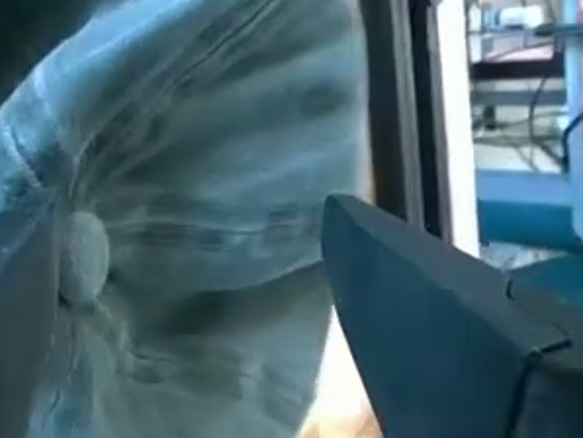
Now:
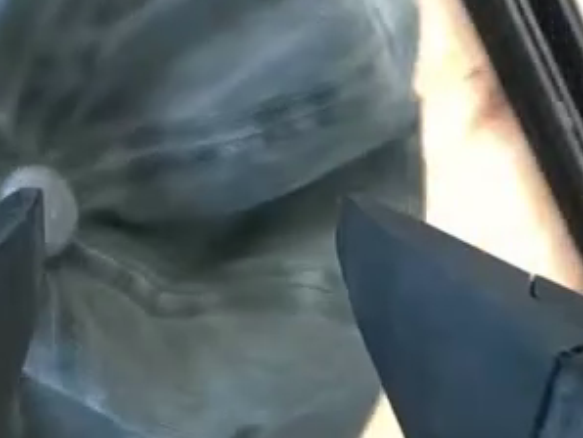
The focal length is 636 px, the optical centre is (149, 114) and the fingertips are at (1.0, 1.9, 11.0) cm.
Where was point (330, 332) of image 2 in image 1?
[259, 423]
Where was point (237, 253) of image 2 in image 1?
[201, 330]
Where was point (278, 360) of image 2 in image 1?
out of view
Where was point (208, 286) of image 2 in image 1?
[170, 356]
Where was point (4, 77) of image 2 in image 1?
[93, 122]
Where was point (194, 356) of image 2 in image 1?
[151, 423]
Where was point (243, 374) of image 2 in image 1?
out of view
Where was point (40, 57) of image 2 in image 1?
[125, 112]
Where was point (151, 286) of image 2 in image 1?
[125, 345]
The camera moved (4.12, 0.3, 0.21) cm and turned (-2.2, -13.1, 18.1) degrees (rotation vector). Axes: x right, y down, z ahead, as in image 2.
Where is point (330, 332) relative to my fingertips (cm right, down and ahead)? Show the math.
Match in image 1: (259, 423)
Lens distortion: small
With the camera's turn undone = (259, 423) rotated by (2.2, 13.1, -18.1) degrees = (509, 343)
Disparity in x = 509 - 330 = 179 px
Pixels from centre = 509 - 149 = 360 px
Depth = (focal length × move right - pixels from centre × move ahead) / disparity = (636 × 4.12 - 360 × 0.21) / 179 = (2620.32 - 75.6) / 179 = 2544.72 / 179 = 14.2 cm
Right of the camera = (x - centre x) × depth / focal length = (330 - 149) × 14.2 / 636 = 4.0 cm
Down from the camera = (y - centre y) × depth / focal length = (332 - 114) × 14.2 / 636 = 4.9 cm
Offset = (right, down, depth) - fingertips = (4.0, 4.9, 14.2) - (1.0, 1.9, 11.0) = (3.0, 3.0, 3.2) cm
Is that point where the fingertips would close? no
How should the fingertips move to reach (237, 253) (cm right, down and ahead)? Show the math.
Match in image 1: (201, 330)
Lens distortion: small
With the camera's turn undone = (201, 330) rotated by (2.2, 13.1, -18.1) degrees = (414, 264)
Disparity in x = 414 - 237 = 177 px
Pixels from centre = 414 - 149 = 265 px
Depth = (focal length × move right - pixels from centre × move ahead) / disparity = (636 × 4.12 - 265 × 0.21) / 177 = (2620.32 - 55.65) / 177 = 2564.67 / 177 = 14.5 cm
Right of the camera = (x - centre x) × depth / focal length = (237 - 149) × 14.5 / 636 = 2.0 cm
Down from the camera = (y - centre y) × depth / focal length = (253 - 114) × 14.5 / 636 = 3.2 cm
Offset = (right, down, depth) - fingertips = (2.0, 3.2, 14.5) - (1.0, 1.9, 11.0) = (1.0, 1.3, 3.5) cm
Is that point where the fingertips would close? no
